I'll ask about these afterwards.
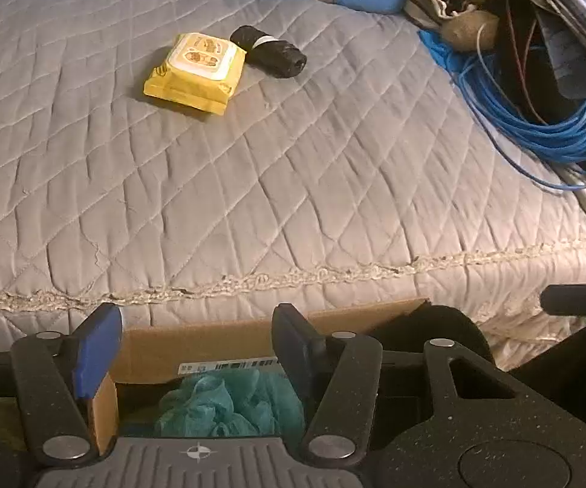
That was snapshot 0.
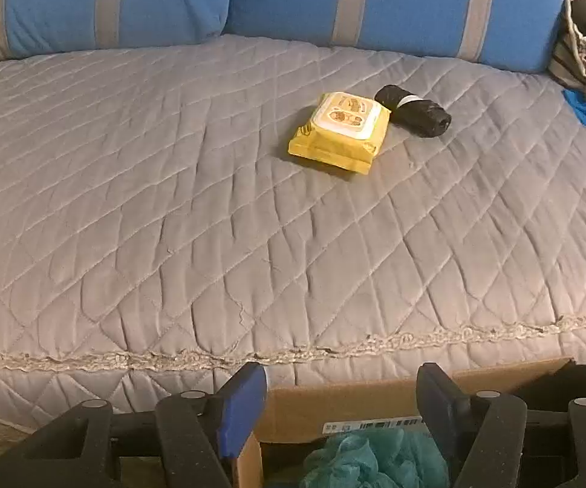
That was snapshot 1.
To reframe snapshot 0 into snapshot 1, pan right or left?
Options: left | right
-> left
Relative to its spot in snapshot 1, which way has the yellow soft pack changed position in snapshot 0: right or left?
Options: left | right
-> left
